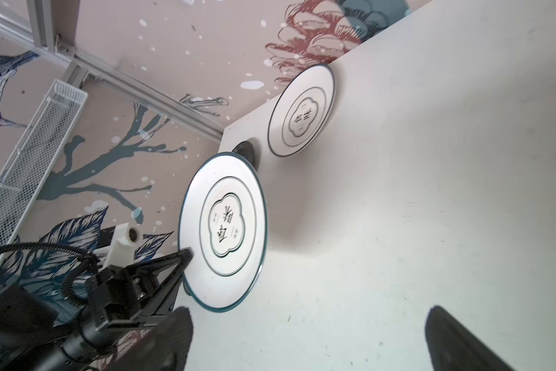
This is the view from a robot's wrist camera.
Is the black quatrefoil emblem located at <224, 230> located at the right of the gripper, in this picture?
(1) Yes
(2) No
(2)
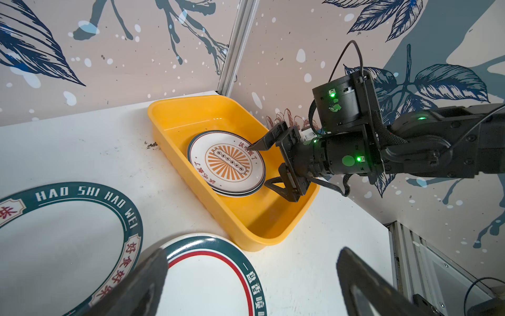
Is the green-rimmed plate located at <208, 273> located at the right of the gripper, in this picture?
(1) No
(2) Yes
(1)
